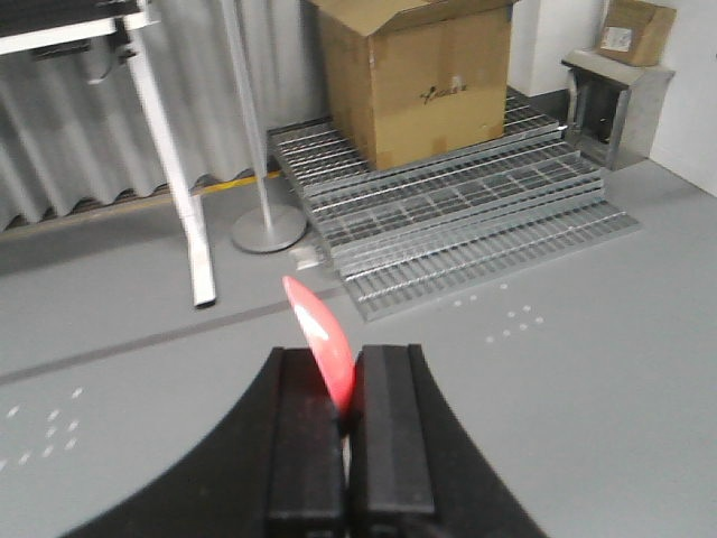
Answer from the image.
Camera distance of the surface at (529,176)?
Maybe 1.86 m.
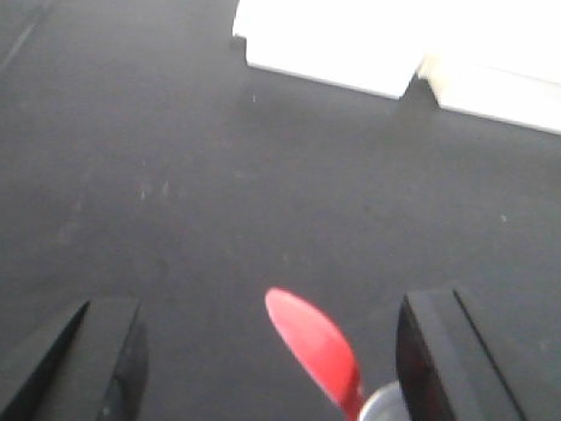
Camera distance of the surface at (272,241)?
Maybe 0.30 m.
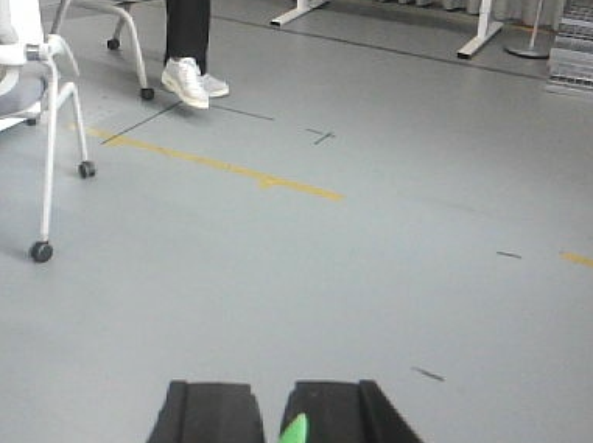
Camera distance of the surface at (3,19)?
Maybe 1.78 m.
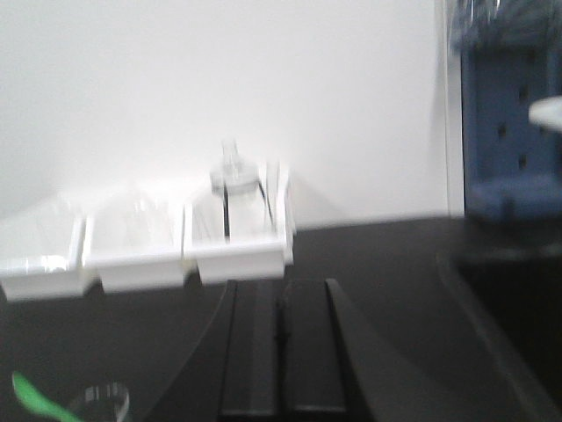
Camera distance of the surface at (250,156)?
Maybe 0.82 m.
